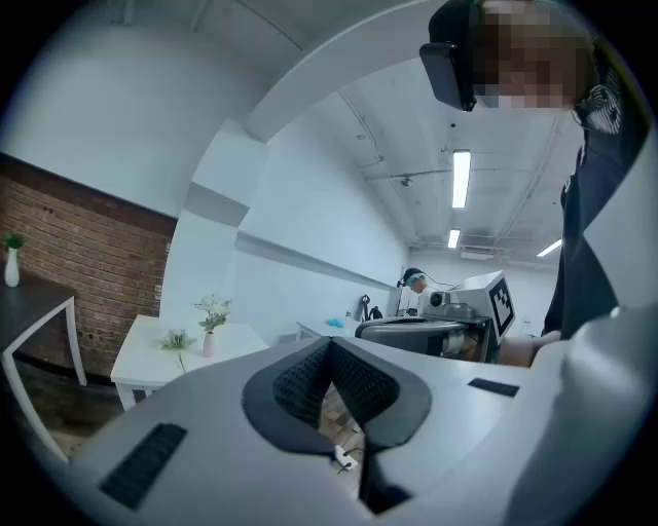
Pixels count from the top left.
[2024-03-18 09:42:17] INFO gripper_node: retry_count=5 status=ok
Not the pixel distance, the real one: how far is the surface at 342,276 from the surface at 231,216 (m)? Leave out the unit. 1.82
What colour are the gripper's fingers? The gripper's fingers are dark grey or black.
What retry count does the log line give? The log line gives a retry count of 5.
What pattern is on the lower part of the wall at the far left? Reddish-brown brickwork
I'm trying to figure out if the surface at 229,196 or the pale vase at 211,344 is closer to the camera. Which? pale vase at 211,344
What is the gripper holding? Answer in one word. Nothing
